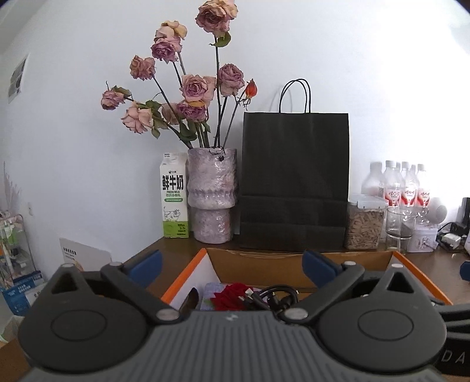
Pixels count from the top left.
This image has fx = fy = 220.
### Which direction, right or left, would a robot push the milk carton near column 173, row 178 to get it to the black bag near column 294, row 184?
right

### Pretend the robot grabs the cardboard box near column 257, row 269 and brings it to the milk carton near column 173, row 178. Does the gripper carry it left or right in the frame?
left

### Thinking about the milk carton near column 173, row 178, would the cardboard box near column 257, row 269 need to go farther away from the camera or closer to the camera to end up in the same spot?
farther

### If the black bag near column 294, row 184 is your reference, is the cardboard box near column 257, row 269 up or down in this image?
down

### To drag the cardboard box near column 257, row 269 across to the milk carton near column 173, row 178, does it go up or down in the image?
up

